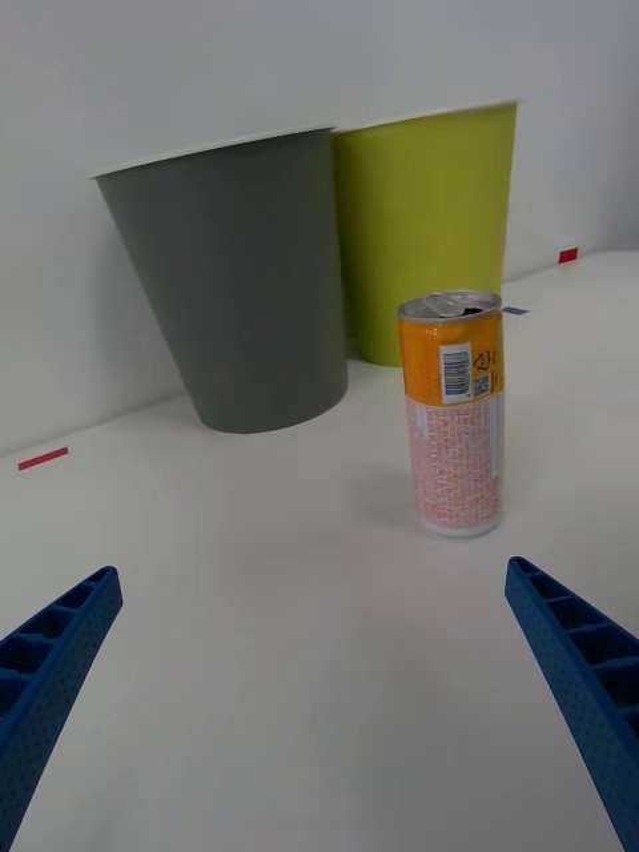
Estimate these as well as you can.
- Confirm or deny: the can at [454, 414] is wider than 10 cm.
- No.
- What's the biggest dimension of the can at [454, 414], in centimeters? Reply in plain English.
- The real-world length of the can at [454, 414] comes to approximately 13.5 cm.
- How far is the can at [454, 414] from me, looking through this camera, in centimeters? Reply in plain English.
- The can at [454, 414] sits 26.5 cm from the camera.
